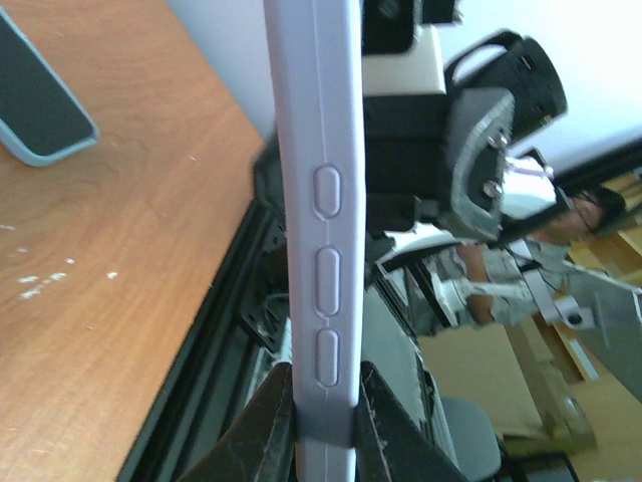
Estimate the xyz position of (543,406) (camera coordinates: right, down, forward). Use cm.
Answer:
(178.5, 129.7, 307.4)

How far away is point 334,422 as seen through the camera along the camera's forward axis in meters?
0.073

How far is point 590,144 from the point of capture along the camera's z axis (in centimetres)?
67.5

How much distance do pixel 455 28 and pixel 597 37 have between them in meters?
0.208

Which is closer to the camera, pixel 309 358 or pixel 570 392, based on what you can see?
pixel 309 358

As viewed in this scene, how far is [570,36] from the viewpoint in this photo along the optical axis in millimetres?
581

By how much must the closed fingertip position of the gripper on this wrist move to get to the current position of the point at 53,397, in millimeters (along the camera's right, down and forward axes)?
(-153, 54, 128)

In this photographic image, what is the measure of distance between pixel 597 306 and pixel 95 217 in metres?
0.787

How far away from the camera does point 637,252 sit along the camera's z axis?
3.487 meters

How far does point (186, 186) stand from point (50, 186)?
0.153 m

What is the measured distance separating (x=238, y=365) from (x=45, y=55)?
31.5 cm

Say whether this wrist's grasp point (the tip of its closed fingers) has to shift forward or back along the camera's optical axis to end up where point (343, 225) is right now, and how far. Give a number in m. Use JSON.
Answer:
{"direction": "back", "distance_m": 0.036}

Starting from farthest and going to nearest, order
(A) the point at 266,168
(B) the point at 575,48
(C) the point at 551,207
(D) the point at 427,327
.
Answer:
(D) the point at 427,327
(B) the point at 575,48
(C) the point at 551,207
(A) the point at 266,168

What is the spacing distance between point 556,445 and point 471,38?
10.606 ft

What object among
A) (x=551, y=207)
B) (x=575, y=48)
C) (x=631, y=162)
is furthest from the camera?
(x=631, y=162)

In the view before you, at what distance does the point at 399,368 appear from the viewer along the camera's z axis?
0.795 m

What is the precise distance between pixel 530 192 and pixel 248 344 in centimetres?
34.0

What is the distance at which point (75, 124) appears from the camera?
12.05 inches

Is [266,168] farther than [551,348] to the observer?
No

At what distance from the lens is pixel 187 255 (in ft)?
1.237

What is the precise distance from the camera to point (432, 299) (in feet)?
4.554

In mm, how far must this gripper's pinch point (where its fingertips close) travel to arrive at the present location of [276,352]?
339

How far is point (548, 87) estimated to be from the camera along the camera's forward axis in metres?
0.232

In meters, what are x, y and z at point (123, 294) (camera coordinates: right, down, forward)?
(-0.146, 0.040, 0.295)

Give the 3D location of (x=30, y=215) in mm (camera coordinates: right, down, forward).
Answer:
(-190, -18, 256)

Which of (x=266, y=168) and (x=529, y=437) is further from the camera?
(x=529, y=437)

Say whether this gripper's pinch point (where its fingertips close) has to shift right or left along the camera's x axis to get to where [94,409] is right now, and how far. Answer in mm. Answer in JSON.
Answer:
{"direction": "left", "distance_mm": 139}
